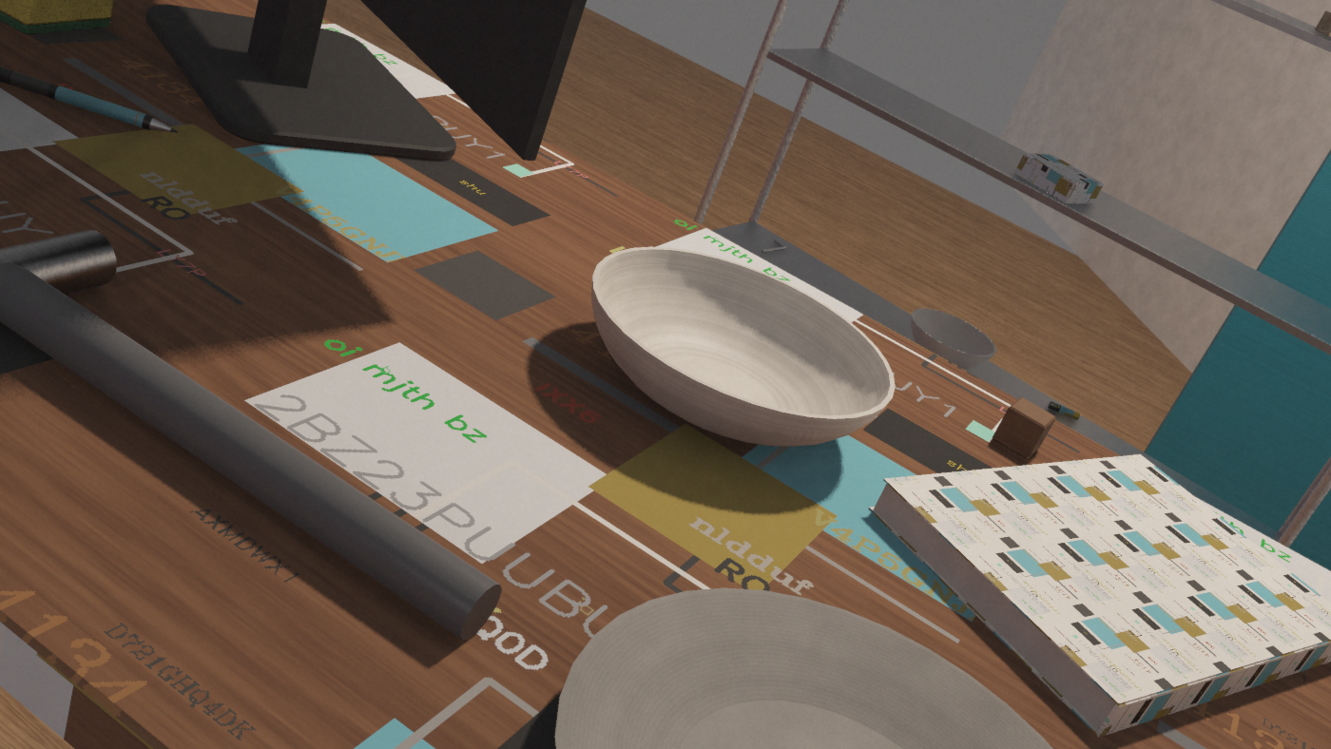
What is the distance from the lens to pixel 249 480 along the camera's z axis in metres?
0.515

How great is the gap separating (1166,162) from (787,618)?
435.1 cm

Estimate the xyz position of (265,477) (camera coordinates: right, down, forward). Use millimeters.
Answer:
(-158, 41, 512)

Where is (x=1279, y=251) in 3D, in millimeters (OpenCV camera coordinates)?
(1142, -229, 2414)

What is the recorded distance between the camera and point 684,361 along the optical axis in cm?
76.3

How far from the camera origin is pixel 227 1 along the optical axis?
105.0 centimetres

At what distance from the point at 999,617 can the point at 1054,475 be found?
0.160 m

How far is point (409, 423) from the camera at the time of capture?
24.16 inches

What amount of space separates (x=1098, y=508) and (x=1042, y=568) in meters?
0.104

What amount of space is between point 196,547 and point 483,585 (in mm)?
110

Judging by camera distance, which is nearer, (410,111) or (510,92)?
(510,92)

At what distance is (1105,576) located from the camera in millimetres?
678

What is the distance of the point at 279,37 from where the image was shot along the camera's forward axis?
889mm

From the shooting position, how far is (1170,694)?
608mm

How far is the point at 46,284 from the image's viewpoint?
0.563 meters

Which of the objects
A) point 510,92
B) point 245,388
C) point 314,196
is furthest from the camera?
point 314,196

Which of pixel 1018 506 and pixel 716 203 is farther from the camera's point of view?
pixel 716 203
